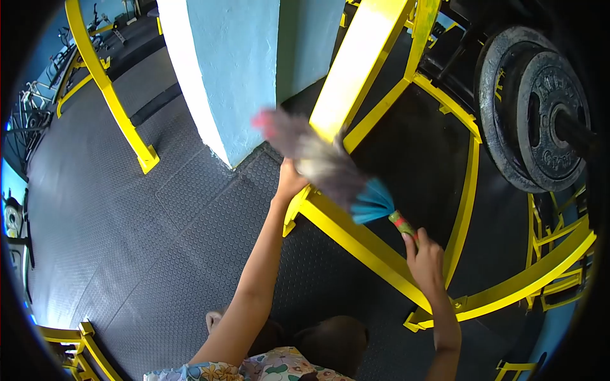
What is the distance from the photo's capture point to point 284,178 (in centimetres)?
40.0

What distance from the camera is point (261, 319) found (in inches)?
10.06

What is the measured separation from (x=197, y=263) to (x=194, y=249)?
0.05 meters

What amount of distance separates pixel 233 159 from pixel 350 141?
1.565 feet

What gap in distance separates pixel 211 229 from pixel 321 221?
410 millimetres

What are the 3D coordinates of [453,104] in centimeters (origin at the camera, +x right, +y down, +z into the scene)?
(98.6, -52.9, 92.3)

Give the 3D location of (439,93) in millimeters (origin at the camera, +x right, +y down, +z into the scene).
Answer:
(854, -582, 916)

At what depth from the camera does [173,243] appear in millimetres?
600

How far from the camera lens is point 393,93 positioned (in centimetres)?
100.9

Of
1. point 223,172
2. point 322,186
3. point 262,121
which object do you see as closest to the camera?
point 322,186

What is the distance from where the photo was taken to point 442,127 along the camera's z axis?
1072 millimetres

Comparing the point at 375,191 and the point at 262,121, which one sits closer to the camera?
the point at 375,191

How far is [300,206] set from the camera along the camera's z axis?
52.3cm

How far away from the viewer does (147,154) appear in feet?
2.33

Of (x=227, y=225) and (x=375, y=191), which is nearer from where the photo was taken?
(x=375, y=191)

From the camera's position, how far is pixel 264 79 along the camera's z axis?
0.54 m

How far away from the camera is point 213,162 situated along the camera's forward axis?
751 millimetres

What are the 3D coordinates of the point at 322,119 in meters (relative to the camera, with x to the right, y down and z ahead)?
(0.033, -0.117, 0.337)

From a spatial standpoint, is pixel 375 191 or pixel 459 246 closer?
pixel 375 191

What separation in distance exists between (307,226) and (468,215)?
0.81 metres

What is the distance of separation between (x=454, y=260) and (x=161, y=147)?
1434 millimetres

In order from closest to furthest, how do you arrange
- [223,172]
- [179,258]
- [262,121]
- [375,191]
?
[375,191] → [262,121] → [179,258] → [223,172]

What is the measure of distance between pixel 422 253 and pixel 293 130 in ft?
1.04
